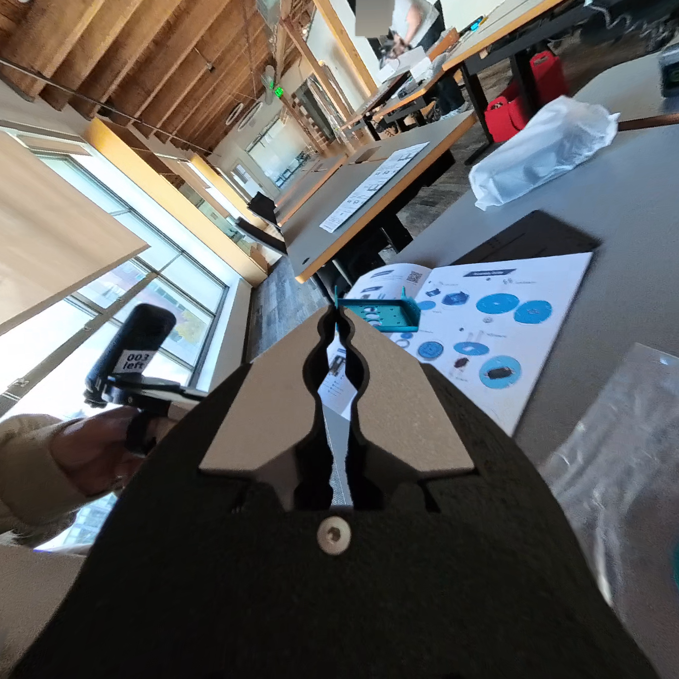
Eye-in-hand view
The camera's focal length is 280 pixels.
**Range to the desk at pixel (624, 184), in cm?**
33.8 centimeters

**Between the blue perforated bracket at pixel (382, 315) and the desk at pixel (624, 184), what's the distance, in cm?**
40.4 centimeters

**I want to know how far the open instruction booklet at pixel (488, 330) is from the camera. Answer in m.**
0.335 meters

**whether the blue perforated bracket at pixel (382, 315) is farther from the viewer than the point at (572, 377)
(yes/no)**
no

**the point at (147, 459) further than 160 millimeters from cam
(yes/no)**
no

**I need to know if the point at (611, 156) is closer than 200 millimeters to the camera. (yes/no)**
no

